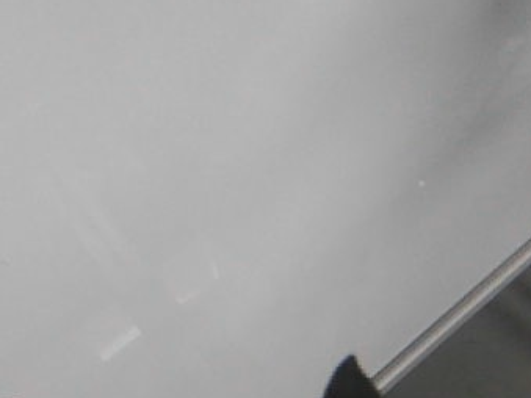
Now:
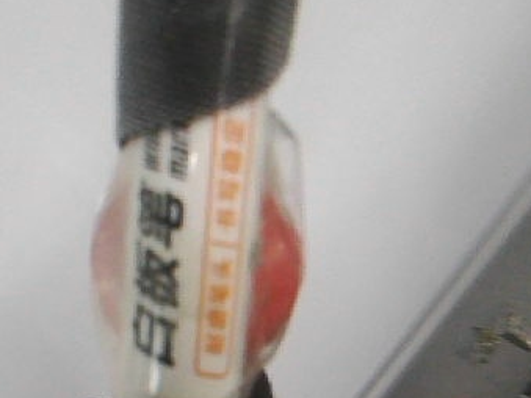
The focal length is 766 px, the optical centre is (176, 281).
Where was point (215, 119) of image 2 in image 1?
out of view
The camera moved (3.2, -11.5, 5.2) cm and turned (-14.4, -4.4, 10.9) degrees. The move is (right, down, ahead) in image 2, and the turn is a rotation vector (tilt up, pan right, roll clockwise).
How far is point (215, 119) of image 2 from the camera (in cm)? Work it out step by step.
In image 1: out of view, so can't triangulate
Estimated depth ≈ 8.4 cm
